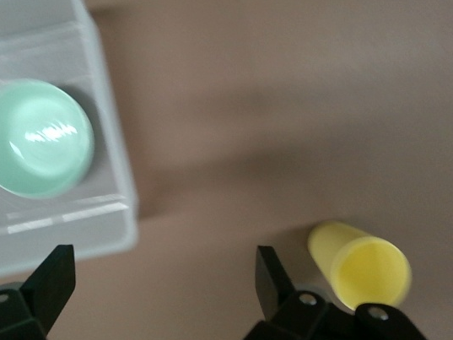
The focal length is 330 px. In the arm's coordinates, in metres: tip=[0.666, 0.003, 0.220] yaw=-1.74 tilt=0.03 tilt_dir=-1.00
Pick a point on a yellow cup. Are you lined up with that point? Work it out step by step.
Yellow cup: pixel (365, 270)
Spot straight below the gripper: (172, 184)
Gap right in the picture ≈ 0.212 m
Gap up in the picture ≈ -0.093 m
Picture right, in the arm's axes = (cos(yaw), sin(yaw)) = (cos(-1.74), sin(-1.74)) = (-0.168, -0.986)
Picture up, in the arm's axes = (-sin(yaw), cos(yaw)) = (0.986, -0.168)
Move = gap right × picture right + gap up × picture up = 0.212 × (-0.168, -0.986) + (-0.093) × (0.986, -0.168) = (-0.127, -0.193) m
New position = tip + move = (0.666, 0.003) + (-0.127, -0.193) = (0.539, -0.190) m
Distance to move = √((-0.127)² + (-0.193)²) = 0.231 m
Lined up (within 0.02 m)? 0.231 ≥ 0.02, so no
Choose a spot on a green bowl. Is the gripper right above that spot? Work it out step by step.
Green bowl: pixel (32, 131)
Spot straight below the gripper: (172, 184)
Gap right in the picture ≈ -0.161 m
Gap up in the picture ≈ 0.065 m
Picture right, in the arm's axes = (cos(yaw), sin(yaw)) = (cos(-1.74), sin(-1.74)) = (-0.168, -0.986)
Picture up, in the arm's axes = (-sin(yaw), cos(yaw)) = (0.986, -0.168)
Move = gap right × picture right + gap up × picture up = -0.161 × (-0.168, -0.986) + 0.065 × (0.986, -0.168) = (0.091, 0.148) m
New position = tip + move = (0.666, 0.003) + (0.091, 0.148) = (0.757, 0.151) m
Distance to move = √(0.091² + 0.148²) = 0.174 m
Lined up (within 0.02 m)? 0.174 ≥ 0.02, so no
